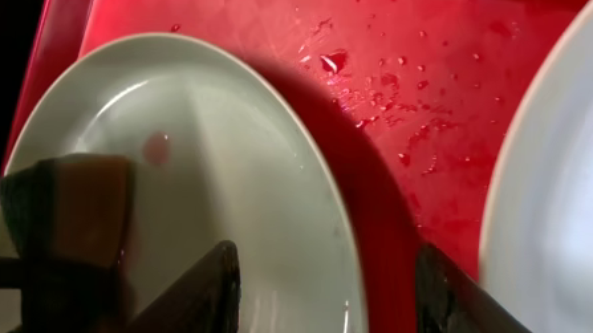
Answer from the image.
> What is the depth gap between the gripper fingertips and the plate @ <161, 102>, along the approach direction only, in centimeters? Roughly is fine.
Around 9 centimeters.
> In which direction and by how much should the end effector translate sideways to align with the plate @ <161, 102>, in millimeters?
Left by 67 millimeters.
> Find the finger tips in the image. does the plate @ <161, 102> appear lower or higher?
Higher.
